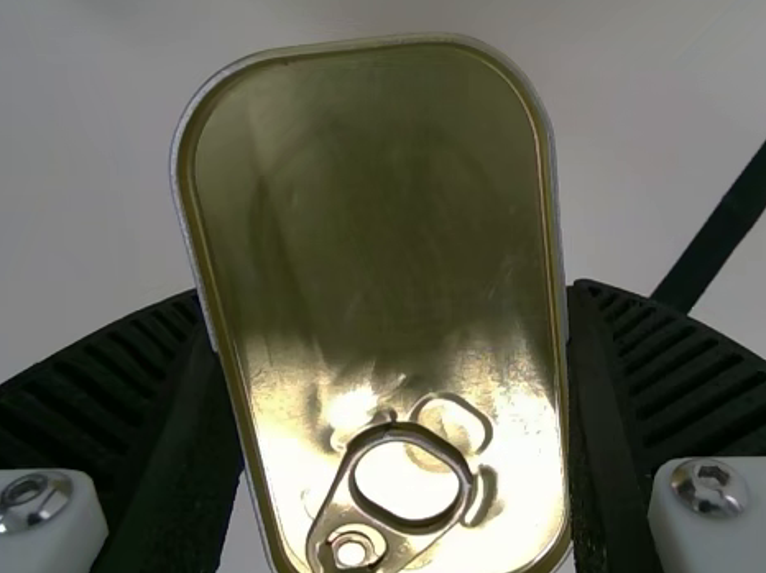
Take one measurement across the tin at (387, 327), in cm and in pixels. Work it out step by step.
Physical size ≈ 5.3 cm
Edge pixels: (212, 343), (564, 312)
Size in the image = sqrt((564 - 212)^2 + (343 - 312)^2) = 353 px
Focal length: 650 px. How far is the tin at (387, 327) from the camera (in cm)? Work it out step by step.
Distance = focal length * physical size / size in the image = 650 * 5.3 / 353 = 9.8 cm
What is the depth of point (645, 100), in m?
0.261
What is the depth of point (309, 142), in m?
0.095
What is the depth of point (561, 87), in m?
0.255
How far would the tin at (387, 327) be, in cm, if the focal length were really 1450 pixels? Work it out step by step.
Distance = focal length * physical size / size in the image = 1450 * 5.3 / 353 = 21.8 cm
